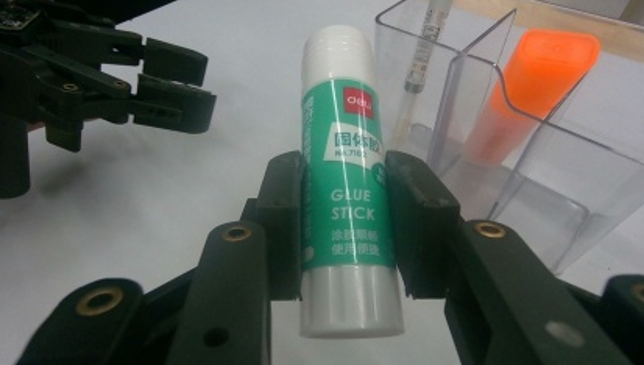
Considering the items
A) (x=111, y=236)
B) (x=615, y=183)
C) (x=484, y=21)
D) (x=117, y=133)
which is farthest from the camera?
(x=484, y=21)

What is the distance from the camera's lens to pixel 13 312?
0.608 feet

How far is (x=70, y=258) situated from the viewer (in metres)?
0.205

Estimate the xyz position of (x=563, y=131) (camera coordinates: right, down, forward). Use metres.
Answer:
(0.090, -0.019, 0.126)

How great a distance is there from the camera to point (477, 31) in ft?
1.107

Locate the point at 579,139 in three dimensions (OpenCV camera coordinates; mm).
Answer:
(94, -16, 123)

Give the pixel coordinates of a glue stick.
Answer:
(346, 178)

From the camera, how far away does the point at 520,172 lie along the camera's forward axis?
5.93 inches

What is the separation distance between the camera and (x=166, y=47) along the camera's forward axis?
0.733 feet

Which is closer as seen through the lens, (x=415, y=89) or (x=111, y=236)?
(x=415, y=89)

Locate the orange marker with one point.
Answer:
(530, 92)

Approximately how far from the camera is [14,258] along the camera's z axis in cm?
20.7

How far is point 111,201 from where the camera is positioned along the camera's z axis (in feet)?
0.755

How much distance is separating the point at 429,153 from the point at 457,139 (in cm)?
2.2

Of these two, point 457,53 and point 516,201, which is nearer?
point 457,53

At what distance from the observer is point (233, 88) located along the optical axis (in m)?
0.304

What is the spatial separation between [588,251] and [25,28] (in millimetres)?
313

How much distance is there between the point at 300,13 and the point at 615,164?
35.1 centimetres

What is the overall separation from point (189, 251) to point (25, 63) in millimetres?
120
